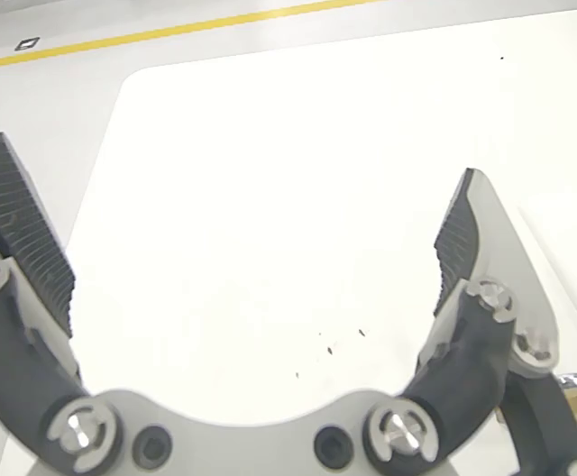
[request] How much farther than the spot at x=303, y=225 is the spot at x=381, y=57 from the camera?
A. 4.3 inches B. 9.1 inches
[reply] A
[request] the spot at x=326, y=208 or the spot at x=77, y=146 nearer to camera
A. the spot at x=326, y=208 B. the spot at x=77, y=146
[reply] A
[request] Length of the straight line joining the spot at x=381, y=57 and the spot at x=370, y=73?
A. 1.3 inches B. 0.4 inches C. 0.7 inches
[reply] A
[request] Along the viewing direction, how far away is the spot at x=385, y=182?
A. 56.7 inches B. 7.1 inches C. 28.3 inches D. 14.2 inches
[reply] D
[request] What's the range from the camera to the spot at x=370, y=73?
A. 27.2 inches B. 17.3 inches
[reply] B
